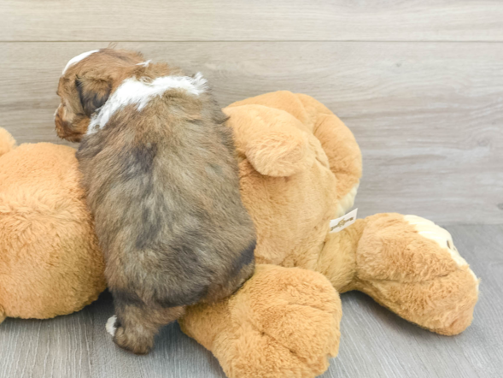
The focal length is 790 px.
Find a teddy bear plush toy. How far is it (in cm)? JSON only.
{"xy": [243, 331], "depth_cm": 70.0}
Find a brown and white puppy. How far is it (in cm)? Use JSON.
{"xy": [155, 187], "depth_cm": 66.3}
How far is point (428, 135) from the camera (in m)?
0.92
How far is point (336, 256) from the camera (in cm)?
79.4
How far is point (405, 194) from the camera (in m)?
0.96
